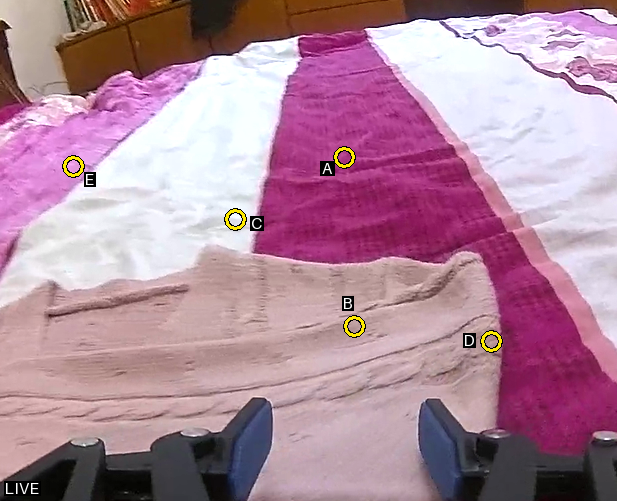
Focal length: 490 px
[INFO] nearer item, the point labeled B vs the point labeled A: the point labeled B
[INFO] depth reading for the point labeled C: 42.6 centimeters
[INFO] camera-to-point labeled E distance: 72.4 centimeters
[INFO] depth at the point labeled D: 21.0 centimeters
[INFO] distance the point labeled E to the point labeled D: 70.9 centimeters
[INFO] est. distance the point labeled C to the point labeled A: 12.8 centimeters
